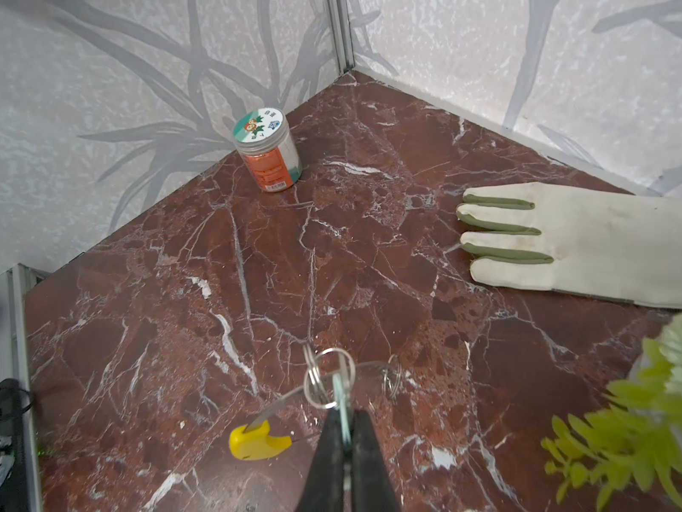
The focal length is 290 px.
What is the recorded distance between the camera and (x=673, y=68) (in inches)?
11.73

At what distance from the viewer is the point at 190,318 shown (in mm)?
379

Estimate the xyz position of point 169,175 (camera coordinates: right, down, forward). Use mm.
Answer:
(-343, -150, 580)

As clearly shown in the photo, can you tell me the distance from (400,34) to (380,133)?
0.622ft

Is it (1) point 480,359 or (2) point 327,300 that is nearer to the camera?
(1) point 480,359

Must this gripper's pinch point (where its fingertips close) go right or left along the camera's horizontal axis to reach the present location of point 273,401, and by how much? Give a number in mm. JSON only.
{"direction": "left", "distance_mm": 72}

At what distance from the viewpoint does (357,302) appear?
345 millimetres

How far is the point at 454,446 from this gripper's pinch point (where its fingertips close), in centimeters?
22.1

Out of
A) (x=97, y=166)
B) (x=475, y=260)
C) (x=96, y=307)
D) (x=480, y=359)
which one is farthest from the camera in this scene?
(x=97, y=166)

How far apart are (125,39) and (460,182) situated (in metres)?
0.533

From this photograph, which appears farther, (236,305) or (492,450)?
(236,305)

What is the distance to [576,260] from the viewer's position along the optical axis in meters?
0.307

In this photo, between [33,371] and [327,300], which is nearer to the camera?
[327,300]

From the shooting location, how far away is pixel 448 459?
253 millimetres

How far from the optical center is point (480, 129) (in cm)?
45.6

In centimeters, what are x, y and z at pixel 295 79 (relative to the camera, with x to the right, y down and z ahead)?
(-9.9, -35.9, 63.1)

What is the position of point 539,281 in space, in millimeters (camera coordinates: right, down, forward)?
(211, 26, 305)

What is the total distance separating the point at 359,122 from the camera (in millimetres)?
523

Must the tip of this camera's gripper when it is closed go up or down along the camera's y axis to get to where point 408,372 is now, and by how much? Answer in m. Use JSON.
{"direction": "down", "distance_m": 0.061}

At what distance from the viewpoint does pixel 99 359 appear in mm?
374

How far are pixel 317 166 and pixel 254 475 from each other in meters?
0.398

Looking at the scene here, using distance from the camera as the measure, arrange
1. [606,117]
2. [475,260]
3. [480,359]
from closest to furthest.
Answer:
[480,359]
[475,260]
[606,117]

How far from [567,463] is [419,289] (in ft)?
0.633

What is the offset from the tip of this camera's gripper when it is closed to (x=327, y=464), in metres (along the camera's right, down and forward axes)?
(-0.003, -0.005, -0.026)

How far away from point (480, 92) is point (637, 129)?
0.692ft

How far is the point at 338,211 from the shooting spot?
0.425 meters

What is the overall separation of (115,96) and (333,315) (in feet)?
1.575
